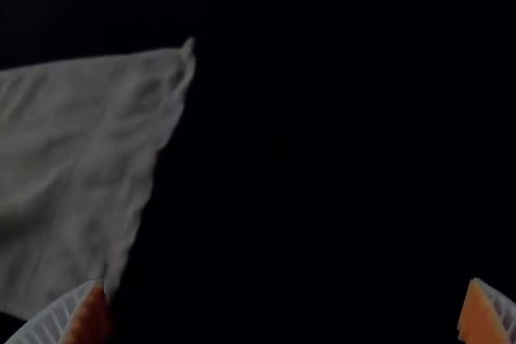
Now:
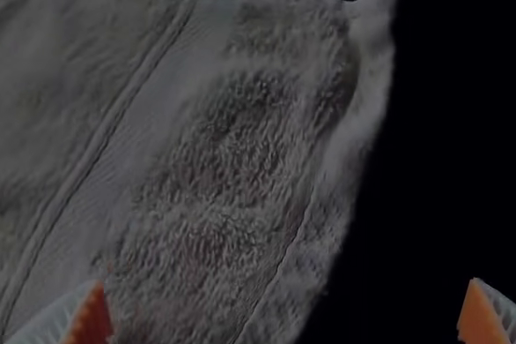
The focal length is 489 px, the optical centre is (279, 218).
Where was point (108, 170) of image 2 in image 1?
[104, 119]
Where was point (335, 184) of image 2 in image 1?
[178, 100]
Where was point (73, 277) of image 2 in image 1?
[96, 150]
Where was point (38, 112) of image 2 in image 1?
[70, 112]
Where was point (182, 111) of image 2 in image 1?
[128, 96]
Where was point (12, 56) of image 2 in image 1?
[50, 97]
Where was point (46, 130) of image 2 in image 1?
[76, 116]
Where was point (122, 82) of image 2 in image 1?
[104, 94]
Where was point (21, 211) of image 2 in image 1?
[71, 141]
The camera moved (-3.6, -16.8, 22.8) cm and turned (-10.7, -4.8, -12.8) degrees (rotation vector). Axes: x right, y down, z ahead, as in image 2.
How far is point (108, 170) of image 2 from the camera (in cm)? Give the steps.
Match in image 1: (104, 119)
Lens distortion: too large to triangulate
Estimated depth ≈ 14.0 cm
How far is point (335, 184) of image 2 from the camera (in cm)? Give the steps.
Match in image 1: (178, 100)
Lens distortion: too large to triangulate
Estimated depth ≈ 12.8 cm
